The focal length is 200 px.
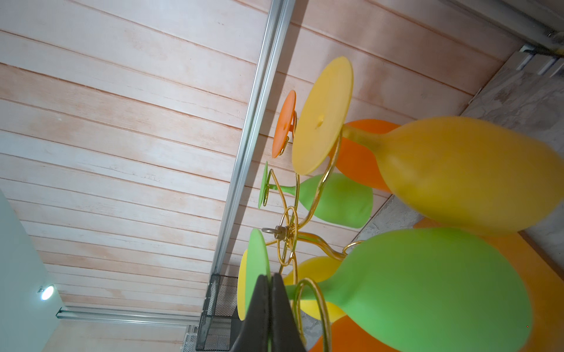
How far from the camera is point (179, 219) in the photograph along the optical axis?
1.855 feet

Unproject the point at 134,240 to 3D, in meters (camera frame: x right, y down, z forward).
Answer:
(-0.420, 0.200, 0.617)

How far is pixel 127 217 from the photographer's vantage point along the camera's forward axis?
1.827 feet

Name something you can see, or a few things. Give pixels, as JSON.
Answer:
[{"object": "green wine glass", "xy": [412, 289]}]

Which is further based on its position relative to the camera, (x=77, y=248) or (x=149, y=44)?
(x=77, y=248)

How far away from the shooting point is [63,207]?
531 millimetres

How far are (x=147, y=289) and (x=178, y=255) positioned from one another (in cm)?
26.5

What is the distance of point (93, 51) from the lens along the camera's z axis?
31.8 centimetres

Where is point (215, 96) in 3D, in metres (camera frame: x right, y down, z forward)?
(-0.099, -0.134, 0.365)

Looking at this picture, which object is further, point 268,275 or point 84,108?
point 84,108

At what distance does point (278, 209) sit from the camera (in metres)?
0.54

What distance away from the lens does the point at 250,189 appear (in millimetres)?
502

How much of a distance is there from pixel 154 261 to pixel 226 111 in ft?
1.90

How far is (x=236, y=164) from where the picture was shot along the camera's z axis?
391mm

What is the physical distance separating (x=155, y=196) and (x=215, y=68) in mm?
349

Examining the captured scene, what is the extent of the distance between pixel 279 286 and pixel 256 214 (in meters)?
0.48

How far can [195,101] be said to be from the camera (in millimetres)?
372
